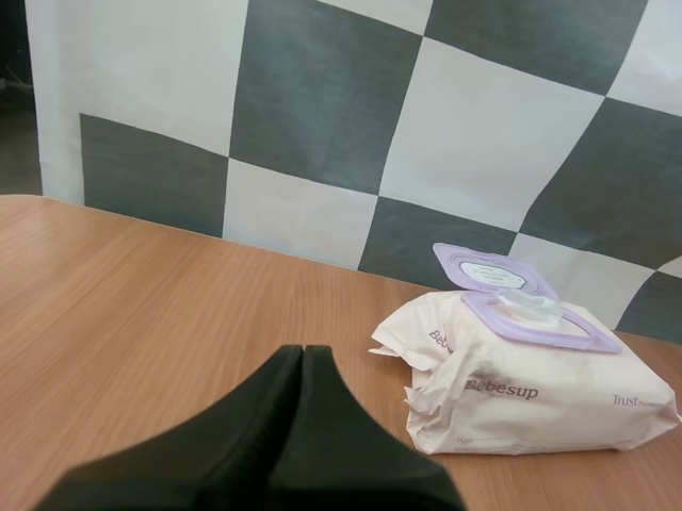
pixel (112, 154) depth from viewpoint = 0.431 m
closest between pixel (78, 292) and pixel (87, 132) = Pixel (78, 292)
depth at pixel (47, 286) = 0.332 m
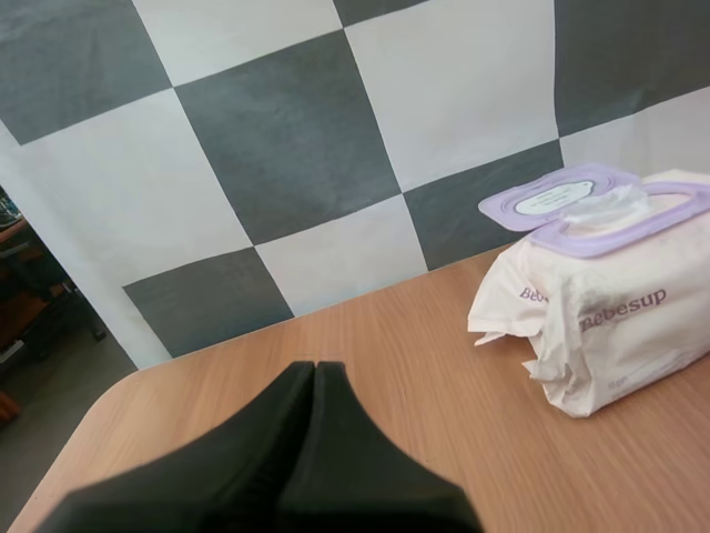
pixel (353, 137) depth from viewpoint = 0.395 m
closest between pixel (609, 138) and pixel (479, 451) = Pixel (479, 451)
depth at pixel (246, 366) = 0.431 m
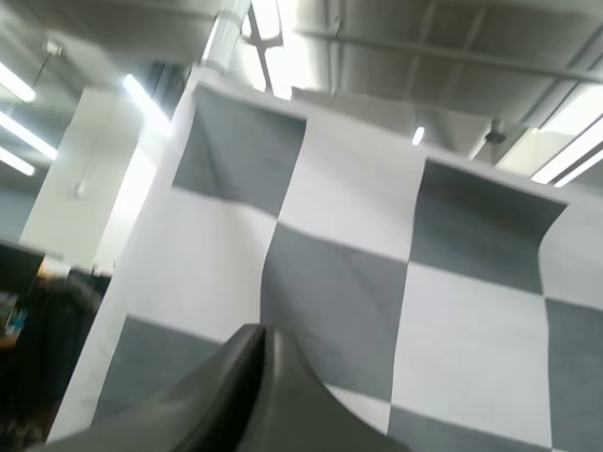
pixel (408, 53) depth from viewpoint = 2.354 m
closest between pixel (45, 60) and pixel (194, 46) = Pixel (194, 46)
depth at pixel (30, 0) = 2.494 m
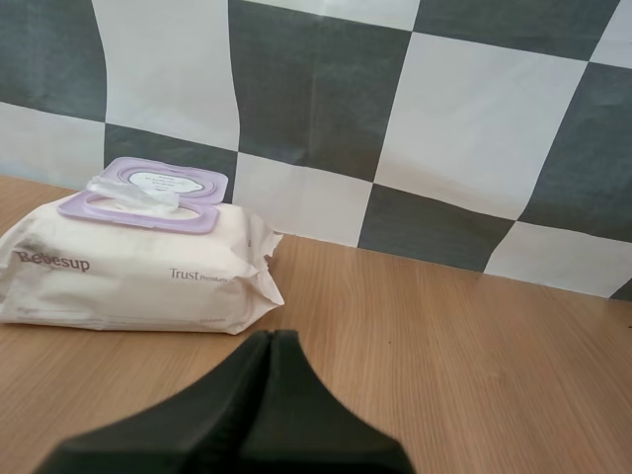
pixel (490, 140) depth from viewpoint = 0.374 m
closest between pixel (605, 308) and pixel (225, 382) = Pixel (225, 382)
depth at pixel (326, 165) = 0.423 m
